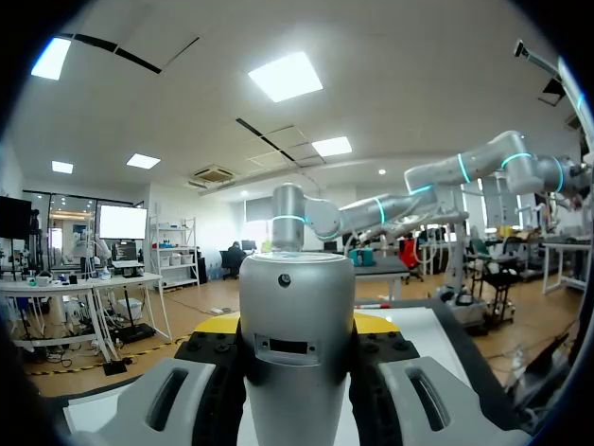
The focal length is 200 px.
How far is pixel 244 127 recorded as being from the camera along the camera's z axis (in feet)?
8.308

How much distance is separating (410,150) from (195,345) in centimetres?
422.0

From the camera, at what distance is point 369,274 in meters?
1.524

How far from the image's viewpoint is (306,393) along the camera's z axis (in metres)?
0.062

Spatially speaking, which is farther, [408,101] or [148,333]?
[408,101]

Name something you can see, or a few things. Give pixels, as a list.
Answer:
- white ceiling (391, 43)

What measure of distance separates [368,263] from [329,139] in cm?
209.4

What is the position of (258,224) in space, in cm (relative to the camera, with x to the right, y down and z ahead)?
(-109.2, 5.3, 565.1)

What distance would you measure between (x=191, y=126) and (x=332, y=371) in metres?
2.976

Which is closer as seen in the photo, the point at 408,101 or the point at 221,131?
the point at 408,101

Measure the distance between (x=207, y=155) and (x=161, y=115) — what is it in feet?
4.618

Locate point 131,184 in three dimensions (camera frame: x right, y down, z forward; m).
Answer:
(-4.151, -1.009, 3.698)

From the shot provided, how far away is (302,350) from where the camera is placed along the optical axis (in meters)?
0.069

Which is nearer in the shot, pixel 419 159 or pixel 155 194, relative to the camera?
pixel 419 159

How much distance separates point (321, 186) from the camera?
5.172 meters

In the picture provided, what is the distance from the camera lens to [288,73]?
1.509 metres

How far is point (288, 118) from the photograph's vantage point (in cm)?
245.7

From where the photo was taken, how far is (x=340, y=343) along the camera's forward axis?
0.071 metres
